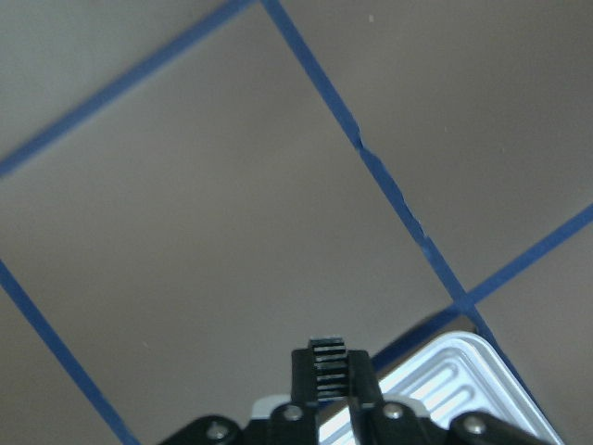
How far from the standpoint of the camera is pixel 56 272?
0.916 ft

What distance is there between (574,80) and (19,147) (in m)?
0.359

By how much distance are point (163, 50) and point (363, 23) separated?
0.417ft

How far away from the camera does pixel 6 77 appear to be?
268 mm

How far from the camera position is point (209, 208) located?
0.915 feet

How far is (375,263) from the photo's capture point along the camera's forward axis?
0.934 feet

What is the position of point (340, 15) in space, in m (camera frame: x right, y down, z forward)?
(0.027, -0.131, 0.272)

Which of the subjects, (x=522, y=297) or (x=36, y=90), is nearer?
(x=36, y=90)

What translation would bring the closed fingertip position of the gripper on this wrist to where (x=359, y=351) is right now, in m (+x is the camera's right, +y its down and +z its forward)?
(0.010, -0.011, -0.006)

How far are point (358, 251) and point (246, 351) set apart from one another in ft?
0.326

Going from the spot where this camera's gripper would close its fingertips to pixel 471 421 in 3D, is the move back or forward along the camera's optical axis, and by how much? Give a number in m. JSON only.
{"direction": "back", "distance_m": 0.055}

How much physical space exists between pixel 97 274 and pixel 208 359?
0.091 meters

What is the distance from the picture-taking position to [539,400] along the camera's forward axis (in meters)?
0.296

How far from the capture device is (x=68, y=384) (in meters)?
0.285

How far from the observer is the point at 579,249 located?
0.947 ft

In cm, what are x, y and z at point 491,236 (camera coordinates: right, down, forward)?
(12.8, 0.9, 28.6)

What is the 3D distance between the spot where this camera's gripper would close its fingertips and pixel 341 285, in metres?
0.127

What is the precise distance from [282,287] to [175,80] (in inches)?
5.87

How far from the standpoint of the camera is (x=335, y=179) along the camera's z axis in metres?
0.280

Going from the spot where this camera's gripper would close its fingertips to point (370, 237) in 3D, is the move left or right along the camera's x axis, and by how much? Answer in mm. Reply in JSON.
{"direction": "right", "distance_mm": 35}

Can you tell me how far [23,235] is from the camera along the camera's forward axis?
277 mm

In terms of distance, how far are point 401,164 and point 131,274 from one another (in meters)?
0.190

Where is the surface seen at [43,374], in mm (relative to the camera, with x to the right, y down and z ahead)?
(-169, 100, 284)
